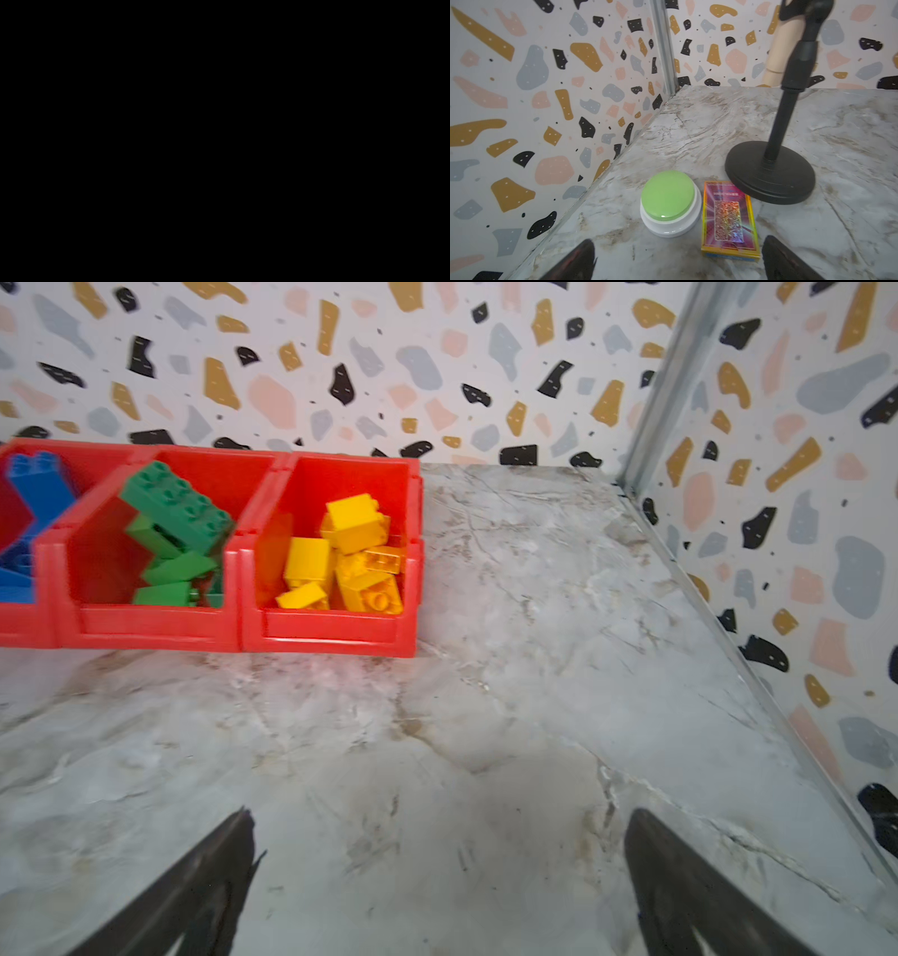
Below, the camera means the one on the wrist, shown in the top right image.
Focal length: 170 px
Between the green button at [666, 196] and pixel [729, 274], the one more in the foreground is pixel [729, 274].
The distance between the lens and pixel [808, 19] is 15.6 centimeters.
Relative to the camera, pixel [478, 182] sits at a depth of 22.5 centimeters.
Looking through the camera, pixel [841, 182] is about 21.9 centimeters away.
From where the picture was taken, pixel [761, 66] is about 45.6 centimeters away.
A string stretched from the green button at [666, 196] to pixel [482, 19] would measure 29.9 centimeters.
